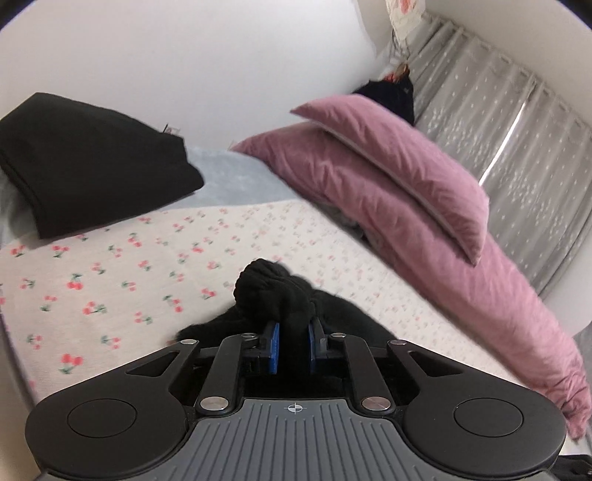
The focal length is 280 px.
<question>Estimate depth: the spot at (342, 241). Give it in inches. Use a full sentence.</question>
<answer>Measured from the camera, the spot at (342, 241) is 24.5 in away.</answer>
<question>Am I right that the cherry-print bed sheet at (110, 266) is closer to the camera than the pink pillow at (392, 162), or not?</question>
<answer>yes</answer>
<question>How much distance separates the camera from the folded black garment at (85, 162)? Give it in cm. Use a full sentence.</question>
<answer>The folded black garment at (85, 162) is at a depth of 21.0 cm.</answer>
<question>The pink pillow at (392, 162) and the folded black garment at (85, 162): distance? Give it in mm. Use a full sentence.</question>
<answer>Going straight from the pink pillow at (392, 162) to the folded black garment at (85, 162) covers 648 mm.</answer>
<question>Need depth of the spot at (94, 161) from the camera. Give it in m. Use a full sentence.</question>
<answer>From the lens, the spot at (94, 161) is about 0.221 m away.</answer>
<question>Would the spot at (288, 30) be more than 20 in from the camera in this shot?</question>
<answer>yes</answer>
